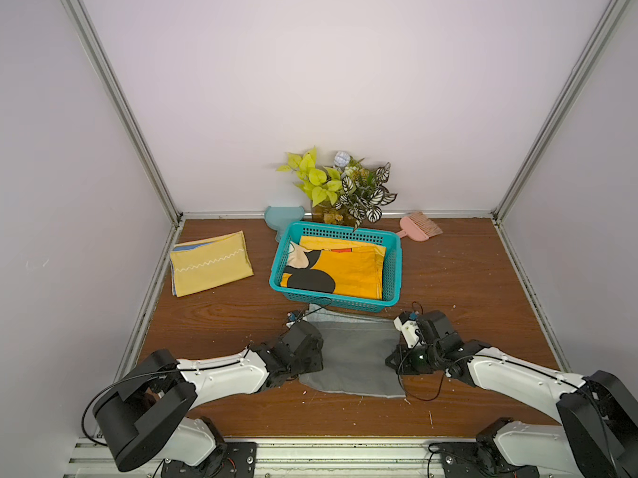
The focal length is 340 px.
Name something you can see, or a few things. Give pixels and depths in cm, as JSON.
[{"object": "mustard zigzag pillowcase", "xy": [222, 259], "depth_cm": 110.0}, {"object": "artificial green plant", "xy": [348, 192], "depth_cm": 94.3}, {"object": "teal dustpan", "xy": [278, 218], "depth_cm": 122.2}, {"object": "aluminium front rail", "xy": [412, 460], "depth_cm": 76.4}]
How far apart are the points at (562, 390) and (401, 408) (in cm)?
42.3
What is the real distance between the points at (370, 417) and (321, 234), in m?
0.529
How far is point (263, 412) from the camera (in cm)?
82.1
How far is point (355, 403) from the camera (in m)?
0.829
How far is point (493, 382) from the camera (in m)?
0.581
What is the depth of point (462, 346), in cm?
67.3
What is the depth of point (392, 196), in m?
0.981
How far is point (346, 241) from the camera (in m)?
1.073
